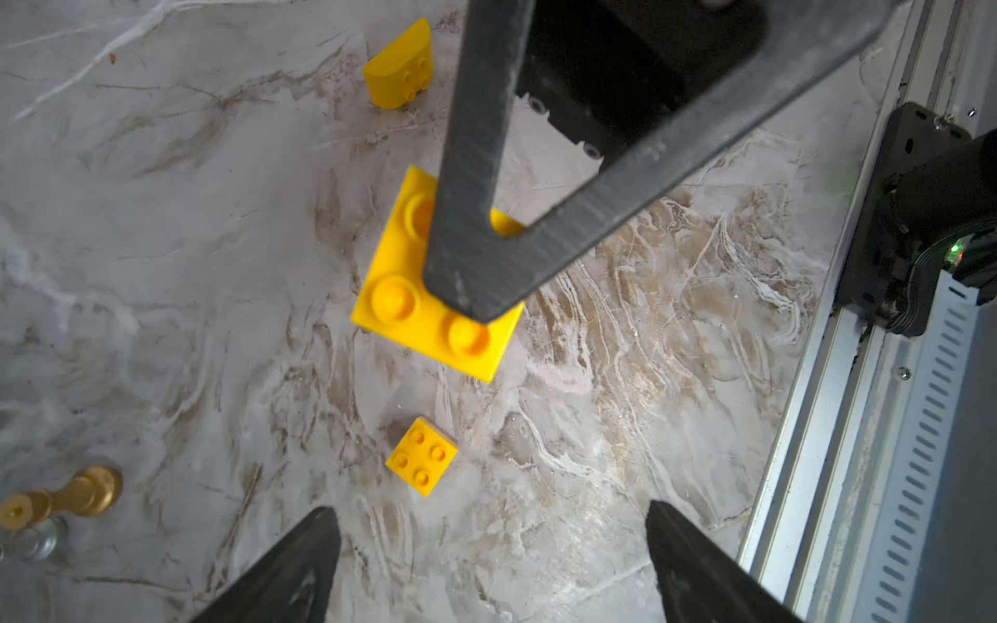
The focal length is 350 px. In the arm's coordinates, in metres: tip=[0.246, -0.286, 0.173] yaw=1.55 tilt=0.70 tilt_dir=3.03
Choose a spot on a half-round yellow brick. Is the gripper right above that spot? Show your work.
Half-round yellow brick: pixel (399, 68)
Where the gripper would land: (475, 451)
Offset right in the image ≈ -0.061 m
Offset up in the image ≈ 0.262 m
Image right, in the arm's axes = (cos(yaw), sin(yaw)) = (cos(1.55), sin(1.55)) = (0.021, 1.000)
Image up, in the arm's axes = (-sin(yaw), cos(yaw)) = (-1.000, 0.021)
Move = offset right × image right + offset up × image up = -0.061 × (0.021, 1.000) + 0.262 × (-1.000, 0.021) = (-0.263, -0.055) m
Target = tip + move = (0.246, -0.286) + (-0.263, -0.055) = (-0.017, -0.341) m
Distance to move = √((-0.263)² + (-0.055)²) = 0.269 m
Lined up (within 0.02 m)? 0.269 ≥ 0.02, so no
